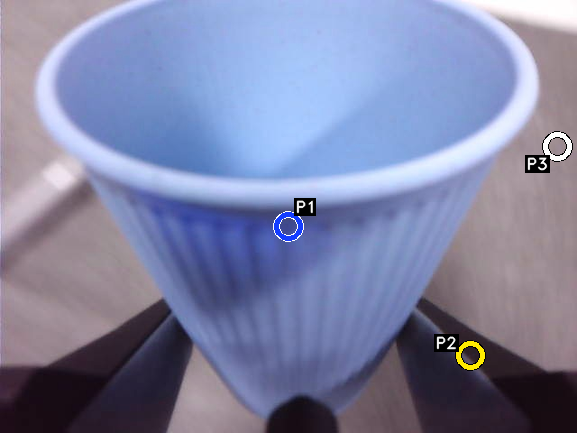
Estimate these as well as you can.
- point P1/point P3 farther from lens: Point P3.
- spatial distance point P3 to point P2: 0.352 m.
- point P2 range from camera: 0.088 m.
